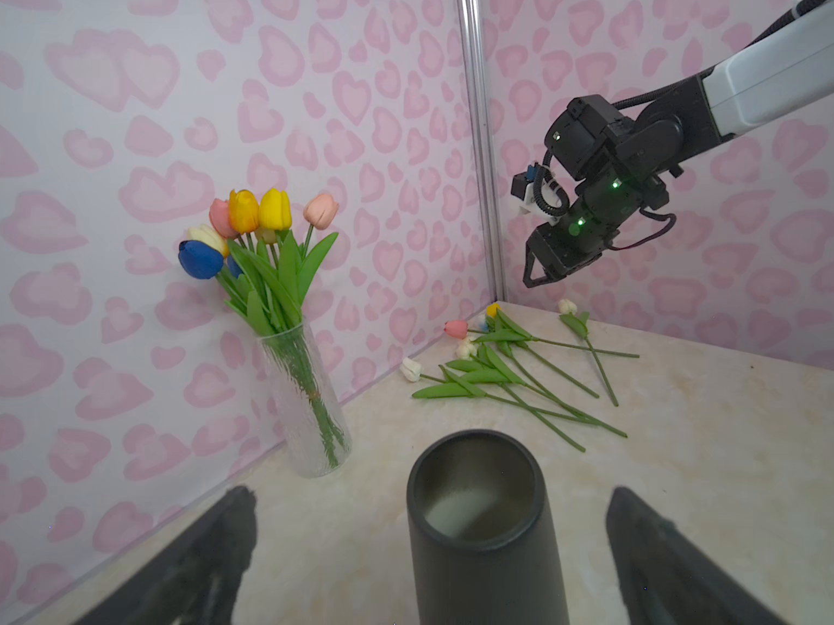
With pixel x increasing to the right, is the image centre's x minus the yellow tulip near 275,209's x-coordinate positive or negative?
Positive.
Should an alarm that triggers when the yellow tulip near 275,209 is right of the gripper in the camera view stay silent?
Yes.
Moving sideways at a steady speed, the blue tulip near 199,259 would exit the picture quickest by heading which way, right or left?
Left.
